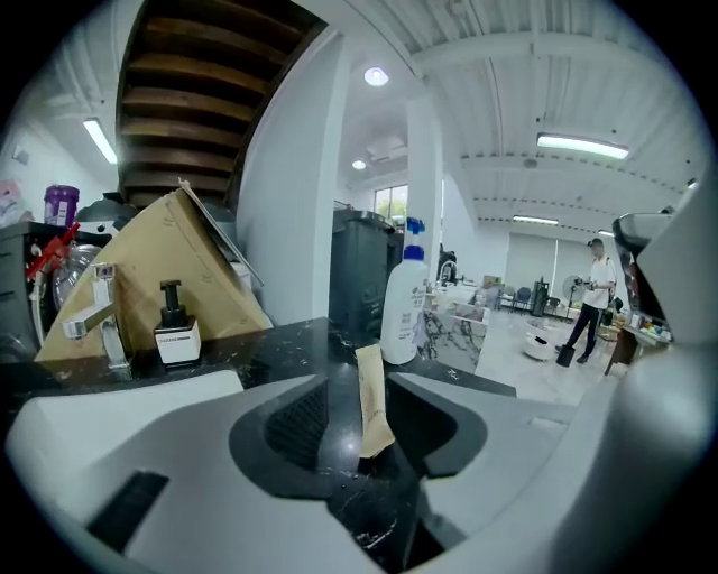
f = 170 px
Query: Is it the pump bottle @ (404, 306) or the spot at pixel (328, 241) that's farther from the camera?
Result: the spot at pixel (328, 241)
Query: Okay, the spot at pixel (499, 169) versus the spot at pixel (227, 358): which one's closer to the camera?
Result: the spot at pixel (227, 358)
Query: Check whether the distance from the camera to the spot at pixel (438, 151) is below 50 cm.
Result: no
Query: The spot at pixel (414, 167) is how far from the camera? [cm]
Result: approx. 119.9 cm
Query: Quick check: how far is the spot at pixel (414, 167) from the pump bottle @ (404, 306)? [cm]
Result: approx. 144.8 cm
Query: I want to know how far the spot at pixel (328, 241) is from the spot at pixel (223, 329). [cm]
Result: approx. 56.0 cm
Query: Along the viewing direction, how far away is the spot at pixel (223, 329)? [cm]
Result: approx. 31.6 cm
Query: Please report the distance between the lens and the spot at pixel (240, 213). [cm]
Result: approx. 166.0 cm
